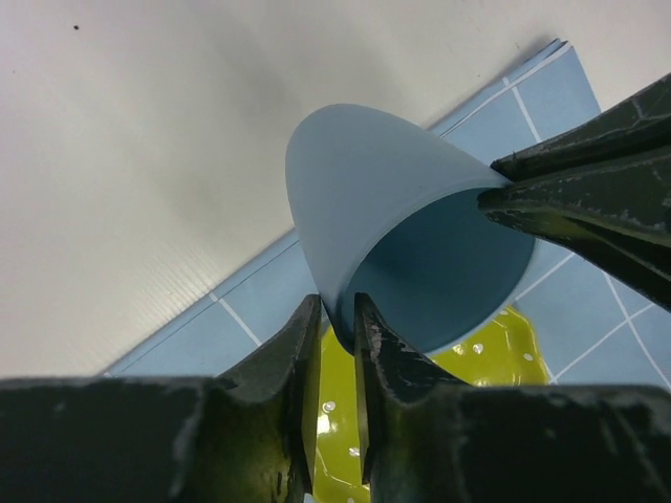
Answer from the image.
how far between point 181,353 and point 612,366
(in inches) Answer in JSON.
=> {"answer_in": 13.7}
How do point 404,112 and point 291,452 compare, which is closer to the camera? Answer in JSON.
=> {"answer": "point 291,452"}
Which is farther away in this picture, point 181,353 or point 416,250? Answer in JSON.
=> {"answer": "point 181,353"}
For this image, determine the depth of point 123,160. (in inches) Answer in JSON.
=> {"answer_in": 9.5}
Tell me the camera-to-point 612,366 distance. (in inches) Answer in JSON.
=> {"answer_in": 13.6}
